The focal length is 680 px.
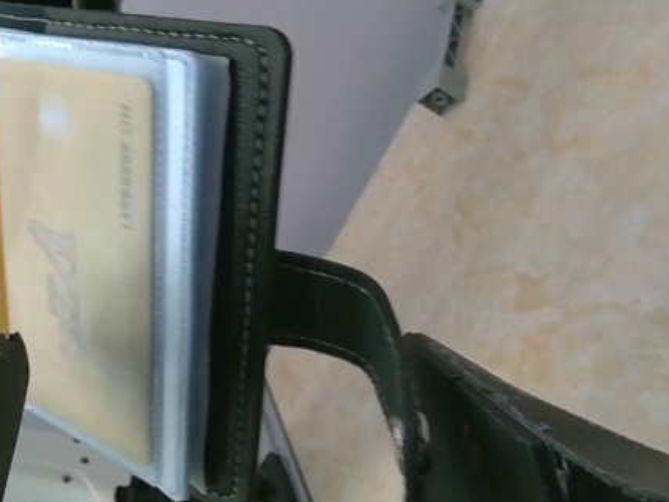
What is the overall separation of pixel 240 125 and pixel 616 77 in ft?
1.396

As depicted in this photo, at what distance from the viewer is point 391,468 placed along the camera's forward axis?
1.658 ft

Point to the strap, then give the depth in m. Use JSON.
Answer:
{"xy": [353, 328], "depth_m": 0.137}

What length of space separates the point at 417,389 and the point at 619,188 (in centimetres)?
34.4

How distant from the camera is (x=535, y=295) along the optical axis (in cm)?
45.6

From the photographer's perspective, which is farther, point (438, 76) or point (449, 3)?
point (449, 3)

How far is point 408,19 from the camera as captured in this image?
0.769 metres

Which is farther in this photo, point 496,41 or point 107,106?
point 496,41

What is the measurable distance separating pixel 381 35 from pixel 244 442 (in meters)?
0.685

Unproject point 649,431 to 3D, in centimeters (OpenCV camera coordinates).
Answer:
(14.7, 8.6, 34.9)

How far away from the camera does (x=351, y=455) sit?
1.822ft

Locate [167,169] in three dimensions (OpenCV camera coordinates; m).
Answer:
(-0.031, -0.015, 0.125)

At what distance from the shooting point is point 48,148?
14.1cm

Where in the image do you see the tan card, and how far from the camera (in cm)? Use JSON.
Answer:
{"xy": [70, 265], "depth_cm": 14.7}

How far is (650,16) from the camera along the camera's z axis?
0.482 metres

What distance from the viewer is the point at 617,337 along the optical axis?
38.9cm

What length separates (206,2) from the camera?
27.69 inches

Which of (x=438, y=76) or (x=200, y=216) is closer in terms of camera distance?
(x=200, y=216)
